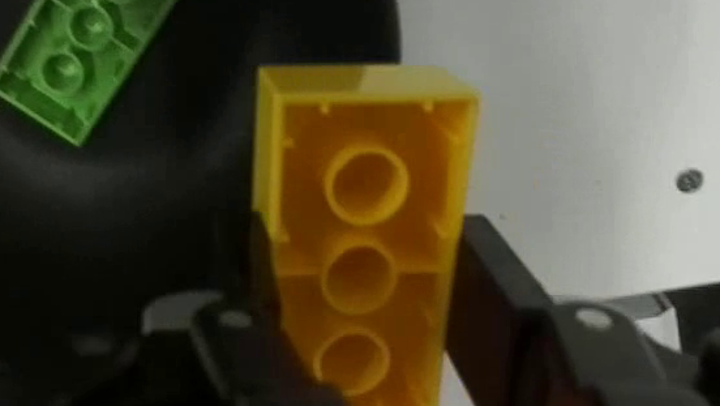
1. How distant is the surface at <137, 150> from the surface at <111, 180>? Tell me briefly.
Around 0.013 meters, point to point.
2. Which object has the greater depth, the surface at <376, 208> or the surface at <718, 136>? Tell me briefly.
The surface at <718, 136> is the more distant one.
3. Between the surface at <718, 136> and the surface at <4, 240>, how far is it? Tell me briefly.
Approximately 0.219 meters.
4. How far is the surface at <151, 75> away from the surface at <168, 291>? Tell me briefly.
Just about 0.066 meters.
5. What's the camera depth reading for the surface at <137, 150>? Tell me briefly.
I'd say 0.294 meters.
